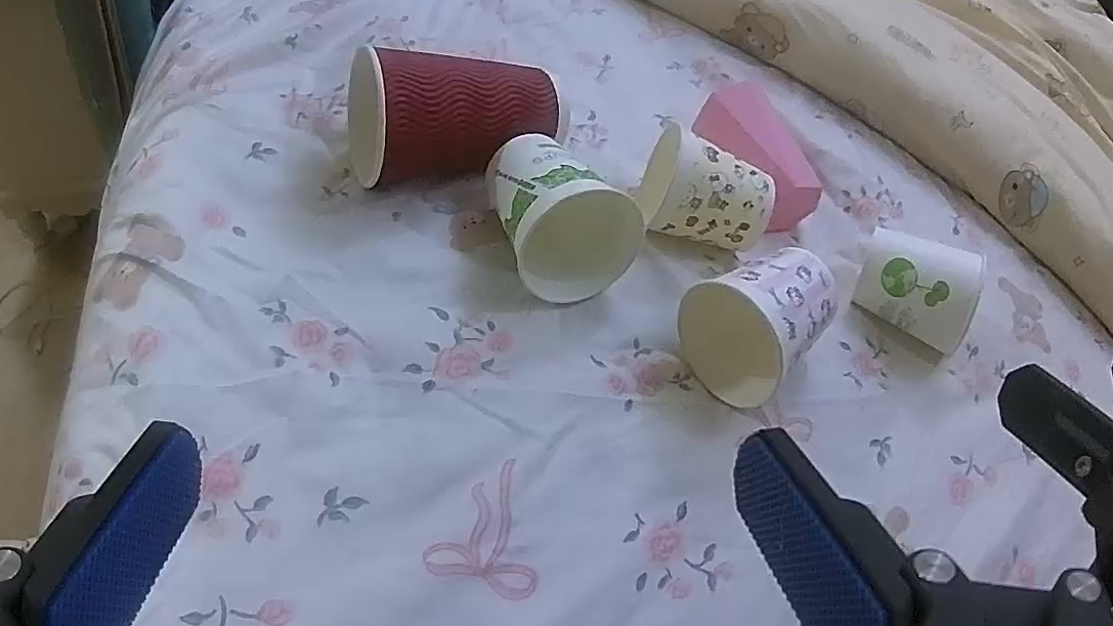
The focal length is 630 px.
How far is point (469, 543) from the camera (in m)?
0.242
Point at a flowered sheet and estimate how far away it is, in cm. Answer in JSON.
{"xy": [464, 602], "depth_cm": 22.3}
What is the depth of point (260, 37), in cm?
46.9
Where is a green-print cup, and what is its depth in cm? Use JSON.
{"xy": [572, 227], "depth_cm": 30.9}
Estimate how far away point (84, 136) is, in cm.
72.5
